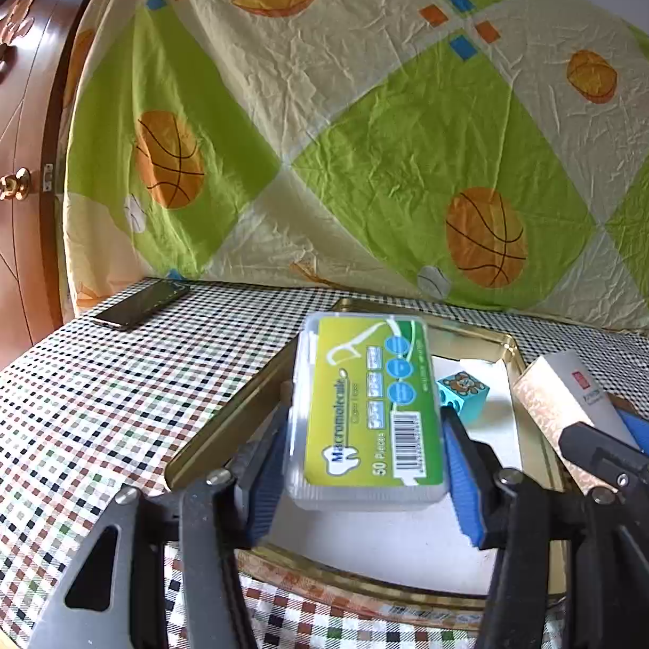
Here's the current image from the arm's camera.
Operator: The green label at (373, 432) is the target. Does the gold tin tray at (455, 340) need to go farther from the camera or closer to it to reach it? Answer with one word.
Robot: closer
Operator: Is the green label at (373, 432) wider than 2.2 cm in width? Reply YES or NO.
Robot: YES
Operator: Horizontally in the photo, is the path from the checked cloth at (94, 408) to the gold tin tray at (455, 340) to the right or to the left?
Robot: right
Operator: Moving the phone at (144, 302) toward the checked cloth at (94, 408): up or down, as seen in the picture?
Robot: down
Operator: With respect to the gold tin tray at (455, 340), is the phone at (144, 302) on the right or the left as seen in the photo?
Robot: left
